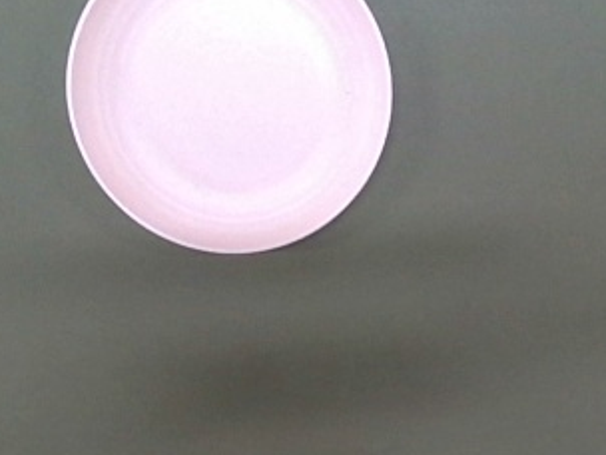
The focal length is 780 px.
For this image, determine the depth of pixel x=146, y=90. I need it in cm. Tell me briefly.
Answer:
Seen from the camera, pixel x=146, y=90 lies at a depth of 49.8 cm.
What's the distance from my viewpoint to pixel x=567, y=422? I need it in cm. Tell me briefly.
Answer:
Pixel x=567, y=422 sits 54.5 cm from the camera.
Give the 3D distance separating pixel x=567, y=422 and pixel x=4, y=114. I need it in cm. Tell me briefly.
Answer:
Measured point to point, pixel x=567, y=422 and pixel x=4, y=114 are 43.9 cm apart.
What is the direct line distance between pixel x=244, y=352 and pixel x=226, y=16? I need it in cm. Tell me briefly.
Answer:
Pixel x=226, y=16 lies at a distance from pixel x=244, y=352 of about 22.3 cm.
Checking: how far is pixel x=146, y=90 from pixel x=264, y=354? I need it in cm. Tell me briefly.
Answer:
The vector from pixel x=146, y=90 to pixel x=264, y=354 has a length of 19.3 cm.
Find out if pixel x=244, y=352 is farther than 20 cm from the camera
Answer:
Yep
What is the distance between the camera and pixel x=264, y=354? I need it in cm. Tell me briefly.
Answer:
Seen from the camera, pixel x=264, y=354 lies at a depth of 53.8 cm.
